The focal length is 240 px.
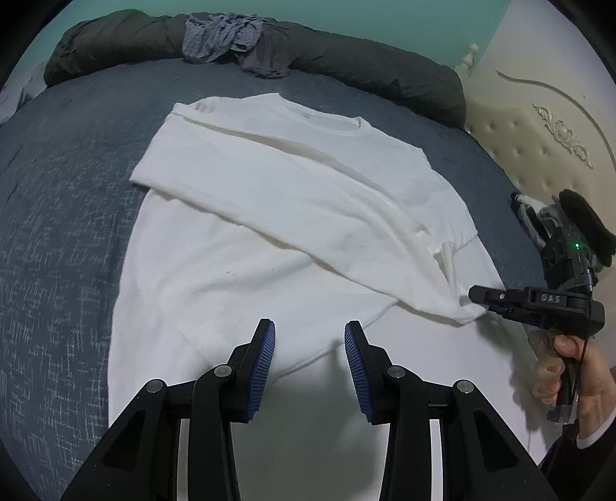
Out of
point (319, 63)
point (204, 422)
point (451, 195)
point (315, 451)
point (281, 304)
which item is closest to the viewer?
point (204, 422)

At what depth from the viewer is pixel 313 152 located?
26.4cm

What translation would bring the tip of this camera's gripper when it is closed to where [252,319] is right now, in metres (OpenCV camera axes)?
(-0.035, 0.001, 0.014)

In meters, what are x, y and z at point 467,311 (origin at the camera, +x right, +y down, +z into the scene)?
(0.167, 0.050, 0.206)

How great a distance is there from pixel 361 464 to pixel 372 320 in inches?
4.29

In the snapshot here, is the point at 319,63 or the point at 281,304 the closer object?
the point at 281,304

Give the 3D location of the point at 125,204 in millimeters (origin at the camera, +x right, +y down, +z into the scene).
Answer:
(-158, -51, 156)

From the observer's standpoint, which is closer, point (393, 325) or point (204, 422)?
point (204, 422)

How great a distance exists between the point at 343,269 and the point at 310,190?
3.53 inches

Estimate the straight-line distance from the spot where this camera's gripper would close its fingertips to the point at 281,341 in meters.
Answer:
0.03

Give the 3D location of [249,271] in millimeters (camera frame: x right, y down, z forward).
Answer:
(-41, 6, 162)

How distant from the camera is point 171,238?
15.5 centimetres

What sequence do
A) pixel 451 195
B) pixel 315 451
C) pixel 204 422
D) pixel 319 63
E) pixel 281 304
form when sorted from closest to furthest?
pixel 204 422 → pixel 315 451 → pixel 281 304 → pixel 451 195 → pixel 319 63

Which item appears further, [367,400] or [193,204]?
[193,204]

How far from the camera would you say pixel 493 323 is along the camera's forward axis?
220 mm

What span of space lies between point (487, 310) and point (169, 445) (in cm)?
31.9

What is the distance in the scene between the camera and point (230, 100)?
29.1 centimetres

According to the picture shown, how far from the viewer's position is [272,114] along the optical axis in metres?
0.31

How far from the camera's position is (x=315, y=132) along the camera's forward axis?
0.32m

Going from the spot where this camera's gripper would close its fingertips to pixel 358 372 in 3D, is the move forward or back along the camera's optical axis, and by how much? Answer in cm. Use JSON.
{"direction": "back", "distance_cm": 3.5}

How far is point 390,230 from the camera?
235mm

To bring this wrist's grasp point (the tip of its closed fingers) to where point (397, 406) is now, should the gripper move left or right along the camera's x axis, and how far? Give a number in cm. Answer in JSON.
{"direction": "right", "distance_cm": 3.1}

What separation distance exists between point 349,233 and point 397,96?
855 millimetres

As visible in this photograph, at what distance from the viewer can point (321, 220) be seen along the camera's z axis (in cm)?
20.7

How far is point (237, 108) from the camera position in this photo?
11.23 inches

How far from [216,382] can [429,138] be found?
2.534 ft

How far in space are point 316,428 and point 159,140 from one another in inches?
11.81
